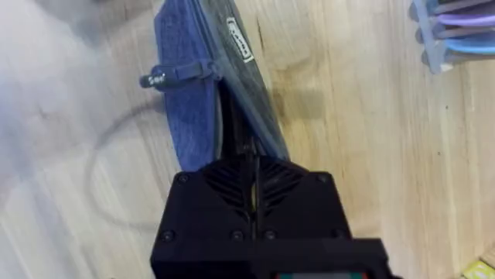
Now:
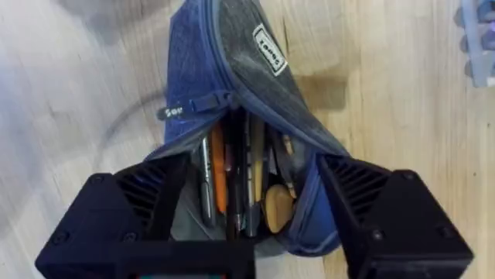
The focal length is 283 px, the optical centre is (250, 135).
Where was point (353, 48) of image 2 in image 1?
[321, 42]
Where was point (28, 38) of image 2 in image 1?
[17, 43]
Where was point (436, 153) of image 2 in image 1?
[403, 135]
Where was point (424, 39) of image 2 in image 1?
[383, 33]
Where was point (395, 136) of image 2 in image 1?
[365, 121]
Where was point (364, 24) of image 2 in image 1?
[330, 20]
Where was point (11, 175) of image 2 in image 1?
[2, 177]
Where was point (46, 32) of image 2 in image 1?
[34, 37]
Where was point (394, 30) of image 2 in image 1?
[357, 25]
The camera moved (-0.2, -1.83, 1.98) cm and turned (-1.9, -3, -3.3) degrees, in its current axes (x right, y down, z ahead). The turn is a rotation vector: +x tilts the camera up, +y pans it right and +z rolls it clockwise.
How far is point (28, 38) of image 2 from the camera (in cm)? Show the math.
In image 1: (17, 43)
Lens distortion: small
With the camera's turn undone = (17, 43) rotated by (1.9, 3, 3.3) degrees = (44, 24)
Parallax in x = 44 - 28 = 16 px
Pixels from centre = 44 - 250 = -206 px
Depth = (focal length × move right - pixels from centre × move ahead) / parallax = (283 × (-0.2) - (-206) × 1.98) / 16 = (-56.6 - (-407.88)) / 16 = 351.28 / 16 = 22.0 cm
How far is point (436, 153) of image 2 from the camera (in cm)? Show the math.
In image 1: (403, 135)
Lens distortion: small
With the camera's turn undone = (403, 135) rotated by (1.9, 3, 3.3) degrees = (423, 135)
Parallax in y = 135 - 153 = -18 px
Pixels from centre = 135 - 135 = 0 px
Depth = (focal length × move down - pixels from centre × move ahead) / parallax = (283 × (-1.83) - 0 × 1.98) / (-18) = (-517.89 - 0) / (-18) = -517.89 / (-18) = 28.8 cm
